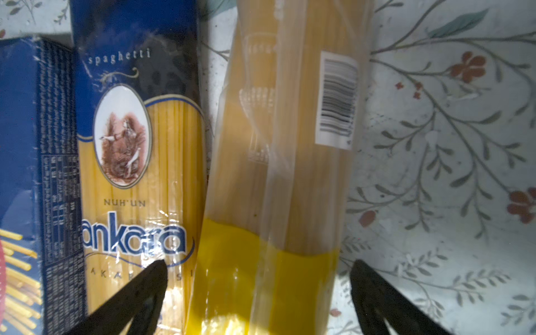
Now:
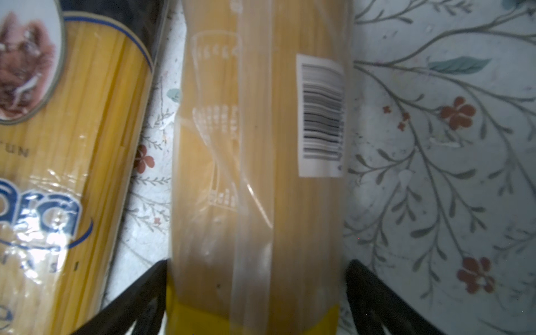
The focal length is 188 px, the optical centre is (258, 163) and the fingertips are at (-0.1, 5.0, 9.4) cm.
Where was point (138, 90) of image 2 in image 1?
[199, 135]
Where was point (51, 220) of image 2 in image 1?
[169, 245]
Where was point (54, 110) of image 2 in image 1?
[153, 169]
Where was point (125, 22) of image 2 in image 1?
[181, 93]
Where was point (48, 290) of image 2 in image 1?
[179, 293]
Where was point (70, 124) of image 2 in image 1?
[164, 175]
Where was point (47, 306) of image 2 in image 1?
[181, 304]
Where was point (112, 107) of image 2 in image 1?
[187, 154]
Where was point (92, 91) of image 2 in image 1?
[173, 149]
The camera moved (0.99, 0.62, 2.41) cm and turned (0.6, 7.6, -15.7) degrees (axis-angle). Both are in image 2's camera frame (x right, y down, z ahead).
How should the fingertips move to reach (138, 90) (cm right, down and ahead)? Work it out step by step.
Same point in image 1: (199, 135)
Lens distortion: small
Corrected for the turn = (199, 135) rotated by (-0.6, -7.6, 15.7) degrees = (181, 117)
Disparity in x = 181 − 138 = 43 px
Pixels from centre = 181 − 258 = -77 px
Depth = (focal length × move right − pixels from centre × move ahead) / disparity = (188 × 0.99 − (-77) × 2.41) / 43 = (186.12 − (-185.57)) / 43 = 371.69 / 43 = 8.6 cm
Right of the camera ≈ -5.5 cm
Down from the camera ≈ -3.2 cm
From the fingertips = (right, down, depth) − fingertips = (-5.5, -3.2, 8.6) − (-0.1, 5.0, 9.4) = (-5.4, -8.2, -0.8) cm
Between the fingers? no
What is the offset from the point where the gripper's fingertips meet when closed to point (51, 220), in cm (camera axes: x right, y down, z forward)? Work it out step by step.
Same point in image 1: (169, 245)
Lens distortion: small
Corrected for the turn = (169, 245) rotated by (-0.6, -7.6, 15.7) degrees = (114, 221)
Disparity in x = 114 − 51 = 63 px
Pixels from centre = 114 − 258 = -144 px
Depth = (focal length × move right − pixels from centre × move ahead) / disparity = (188 × 0.99 − (-144) × 2.41) / 63 = (186.12 − (-347.04)) / 63 = 533.16 / 63 = 8.5 cm
Right of the camera ≈ -9.4 cm
Down from the camera ≈ 2.4 cm
From the fingertips = (right, down, depth) − fingertips = (-9.4, 2.4, 8.5) − (-0.1, 5.0, 9.4) = (-9.3, -2.6, -0.9) cm
Between the fingers? no
